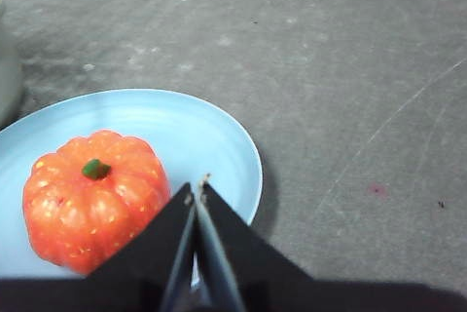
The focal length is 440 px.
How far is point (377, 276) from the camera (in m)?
0.234
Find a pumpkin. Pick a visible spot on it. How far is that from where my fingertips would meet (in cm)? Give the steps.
Where the fingertips would meet: pixel (196, 193), depth: about 13.4 cm
Pumpkin: pixel (93, 199), depth: about 21.9 cm
Forward = object depth - fingertip depth = 21.9 - 13.4 = 8.5 cm
Right of the fingertips: about -5.1 cm
Down from the fingertips: about 1.9 cm
Total distance = sqrt(forward^2 + right^2 + down^2) = sqrt(8.5^2 + (-5.1)^2 + 1.9^2) = 10.1 cm
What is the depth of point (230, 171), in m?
0.295
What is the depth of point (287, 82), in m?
0.394
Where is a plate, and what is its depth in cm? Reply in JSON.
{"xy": [198, 134], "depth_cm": 32.7}
